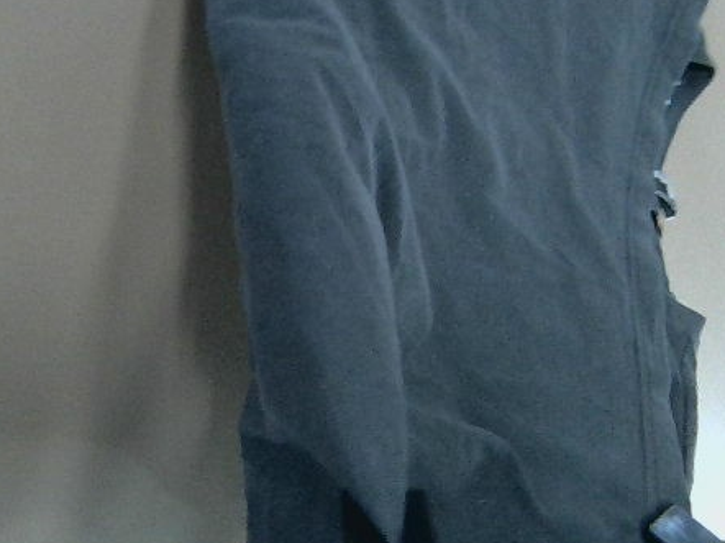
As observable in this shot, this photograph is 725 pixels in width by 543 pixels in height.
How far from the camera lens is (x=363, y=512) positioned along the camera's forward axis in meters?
0.14

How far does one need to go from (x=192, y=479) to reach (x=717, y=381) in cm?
40.3

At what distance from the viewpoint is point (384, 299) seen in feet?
0.54

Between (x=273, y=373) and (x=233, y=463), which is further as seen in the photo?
(x=233, y=463)

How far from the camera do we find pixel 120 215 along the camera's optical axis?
202 millimetres

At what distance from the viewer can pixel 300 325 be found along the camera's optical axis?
0.15 meters

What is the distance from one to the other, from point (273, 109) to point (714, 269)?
429 mm

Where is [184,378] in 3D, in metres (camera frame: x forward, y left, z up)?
(0.215, 0.050, -0.030)

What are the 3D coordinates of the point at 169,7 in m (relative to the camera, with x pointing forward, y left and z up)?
(0.215, 0.055, 0.076)

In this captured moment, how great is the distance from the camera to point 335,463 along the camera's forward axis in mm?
148

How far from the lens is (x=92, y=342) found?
19.5 cm

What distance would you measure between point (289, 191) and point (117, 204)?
66mm

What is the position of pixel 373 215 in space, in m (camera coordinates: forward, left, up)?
(0.170, -0.002, 0.012)

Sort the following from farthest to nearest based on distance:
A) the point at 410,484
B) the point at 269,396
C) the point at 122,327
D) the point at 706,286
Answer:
1. the point at 706,286
2. the point at 410,484
3. the point at 122,327
4. the point at 269,396

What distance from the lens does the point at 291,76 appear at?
17.0 cm

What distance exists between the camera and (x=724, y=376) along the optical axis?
517 millimetres

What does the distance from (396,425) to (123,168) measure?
0.10m

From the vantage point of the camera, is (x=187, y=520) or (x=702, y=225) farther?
(x=702, y=225)

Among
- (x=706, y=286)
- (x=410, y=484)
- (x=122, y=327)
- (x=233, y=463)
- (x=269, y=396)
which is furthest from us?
(x=706, y=286)

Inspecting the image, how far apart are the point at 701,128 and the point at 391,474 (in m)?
0.44

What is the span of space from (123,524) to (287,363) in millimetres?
85

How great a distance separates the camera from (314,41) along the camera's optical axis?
180 millimetres

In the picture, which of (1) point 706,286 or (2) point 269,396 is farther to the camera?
(1) point 706,286
